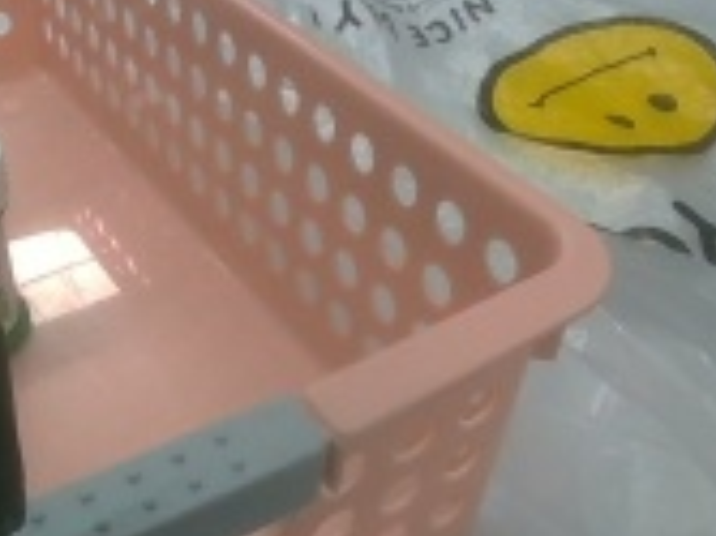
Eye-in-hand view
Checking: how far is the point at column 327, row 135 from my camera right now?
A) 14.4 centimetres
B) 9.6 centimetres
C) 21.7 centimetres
C
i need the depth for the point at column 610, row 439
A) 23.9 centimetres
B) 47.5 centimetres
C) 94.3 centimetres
A
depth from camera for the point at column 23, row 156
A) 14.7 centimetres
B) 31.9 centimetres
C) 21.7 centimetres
B
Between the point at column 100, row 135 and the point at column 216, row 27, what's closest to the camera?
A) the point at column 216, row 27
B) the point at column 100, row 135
A
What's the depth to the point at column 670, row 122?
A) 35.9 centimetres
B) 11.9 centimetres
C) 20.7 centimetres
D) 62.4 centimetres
A
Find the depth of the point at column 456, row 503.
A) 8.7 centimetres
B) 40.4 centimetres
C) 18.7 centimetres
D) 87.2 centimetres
C
